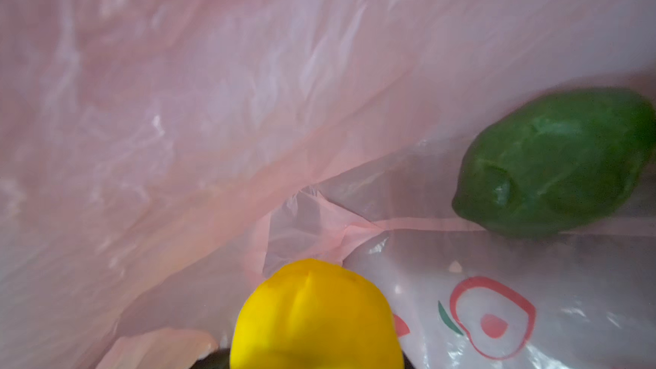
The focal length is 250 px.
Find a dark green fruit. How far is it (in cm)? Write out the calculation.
Position in the image: (554, 160)
Edge pixels: (537, 98), (575, 227)
Span in the image = √((575 − 537)² + (227 − 98)²) = 134 px
Actual span ≈ 6.4 cm
Depth = focal length × actual span / span in the image = 250 × 6.4 / 134 = 11.9 cm
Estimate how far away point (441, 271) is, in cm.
19.4
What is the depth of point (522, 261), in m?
0.16
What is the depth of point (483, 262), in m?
0.18
